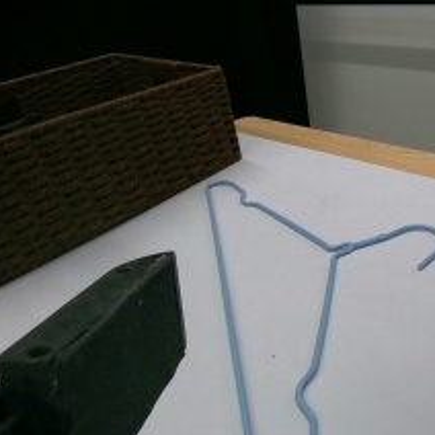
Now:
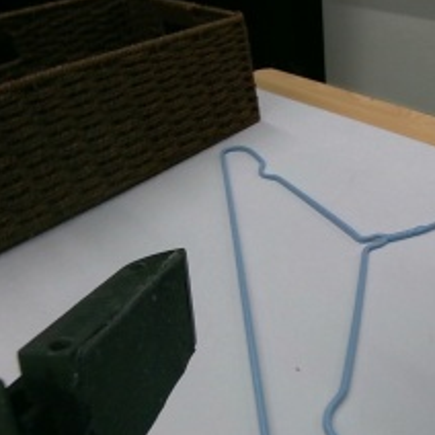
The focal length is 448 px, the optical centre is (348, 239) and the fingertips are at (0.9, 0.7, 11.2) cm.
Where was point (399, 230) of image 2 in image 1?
[363, 239]
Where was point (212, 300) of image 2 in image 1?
[198, 307]
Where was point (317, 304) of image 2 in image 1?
[291, 303]
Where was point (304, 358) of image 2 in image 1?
[279, 347]
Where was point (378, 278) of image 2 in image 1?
[345, 278]
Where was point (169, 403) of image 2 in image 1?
[156, 408]
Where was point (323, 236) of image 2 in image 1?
[297, 249]
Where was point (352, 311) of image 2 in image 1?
[322, 306]
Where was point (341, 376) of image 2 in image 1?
[312, 358]
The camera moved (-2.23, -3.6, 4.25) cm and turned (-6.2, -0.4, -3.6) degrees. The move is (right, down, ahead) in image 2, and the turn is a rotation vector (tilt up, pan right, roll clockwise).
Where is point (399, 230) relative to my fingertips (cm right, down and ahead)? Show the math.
Match in image 1: (363, 239)
Lens distortion: small
Corrected for the turn = (363, 239) rotated by (6.2, 0.4, 3.6) degrees = (368, 191)
Parallax in y = 191 - 230 = -39 px
Pixels from centre = 191 - 239 = -48 px
Depth = (focal length * move down - pixels from centre * move ahead) / parallax = (448 * (-3.6) - (-48) * 4.25) / (-39) = (-1612.8 - (-204)) / (-39) = -1408.8 / (-39) = 36.1 cm
Right of the camera = (x - centre x) * depth / focal length = (399 - 348) * 36.1 / 448 = 4.1 cm
Down from the camera = (y - centre y) * depth / focal length = (230 - 239) * 36.1 / 448 = -0.7 cm
From the fingertips = (right, down, depth) - fingertips = (4.1, -0.7, 36.1) - (0.9, 0.7, 11.2) = (3.2, -1.4, 24.9) cm
Between the fingers? no
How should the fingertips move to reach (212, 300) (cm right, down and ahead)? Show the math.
Match in image 1: (198, 307)
Lens distortion: small
Corrected for the turn = (198, 307) rotated by (6.2, 0.4, 3.6) degrees = (200, 249)
Parallax in y = 249 - 300 = -51 px
Pixels from centre = 249 - 239 = 10 px
Depth = (focal length * move down - pixels from centre * move ahead) / parallax = (448 * (-3.6) - 10 * 4.25) / (-51) = (-1612.8 - 42.5) / (-51) = -1655.3 / (-51) = 32.5 cm
Right of the camera = (x - centre x) * depth / focal length = (212 - 348) * 32.5 / 448 = -9.9 cm
Down from the camera = (y - centre y) * depth / focal length = (300 - 239) * 32.5 / 448 = 4.4 cm
From the fingertips = (right, down, depth) - fingertips = (-9.9, 4.4, 32.5) - (0.9, 0.7, 11.2) = (-10.8, 3.7, 21.3) cm
Between the fingers? no
